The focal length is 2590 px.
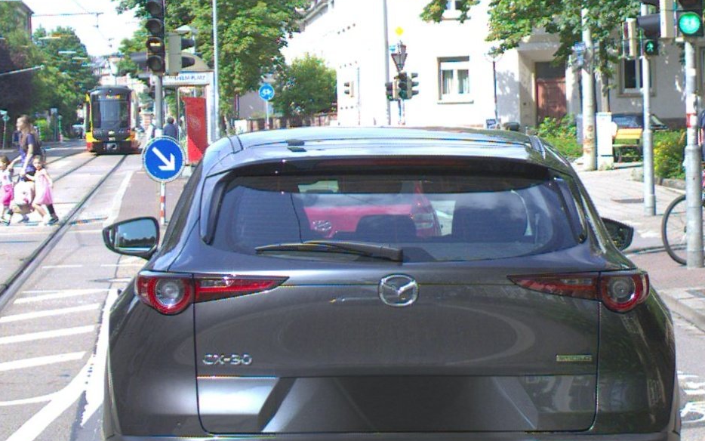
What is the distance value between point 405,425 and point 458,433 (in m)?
0.17

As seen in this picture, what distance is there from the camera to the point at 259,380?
7.46 meters

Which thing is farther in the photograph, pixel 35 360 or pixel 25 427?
pixel 35 360

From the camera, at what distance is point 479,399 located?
7485 millimetres

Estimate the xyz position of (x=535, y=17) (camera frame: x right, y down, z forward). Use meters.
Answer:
(5.25, -5.76, 73.88)

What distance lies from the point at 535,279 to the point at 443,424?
50 cm

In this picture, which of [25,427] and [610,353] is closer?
[610,353]

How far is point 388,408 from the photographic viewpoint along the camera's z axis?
7.54m

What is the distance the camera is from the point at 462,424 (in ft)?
24.8

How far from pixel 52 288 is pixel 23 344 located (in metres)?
5.62

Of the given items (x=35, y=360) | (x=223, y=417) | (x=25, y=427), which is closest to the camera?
(x=223, y=417)

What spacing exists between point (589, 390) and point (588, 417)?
0.25 ft

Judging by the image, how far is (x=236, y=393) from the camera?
746 centimetres

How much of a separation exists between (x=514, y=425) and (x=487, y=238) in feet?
3.05

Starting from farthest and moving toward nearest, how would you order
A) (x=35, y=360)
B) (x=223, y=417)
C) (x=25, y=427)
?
(x=35, y=360), (x=25, y=427), (x=223, y=417)

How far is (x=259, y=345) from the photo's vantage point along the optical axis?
750cm

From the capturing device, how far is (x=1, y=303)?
21634mm

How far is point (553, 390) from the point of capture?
7.50 metres

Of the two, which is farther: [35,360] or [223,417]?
[35,360]

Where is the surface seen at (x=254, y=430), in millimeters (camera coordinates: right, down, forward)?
(-281, 595, 7432)

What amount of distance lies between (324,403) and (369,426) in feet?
0.84

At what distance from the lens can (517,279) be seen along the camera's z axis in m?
7.50

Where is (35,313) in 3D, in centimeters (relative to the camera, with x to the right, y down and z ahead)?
(-251, 73, 2060)
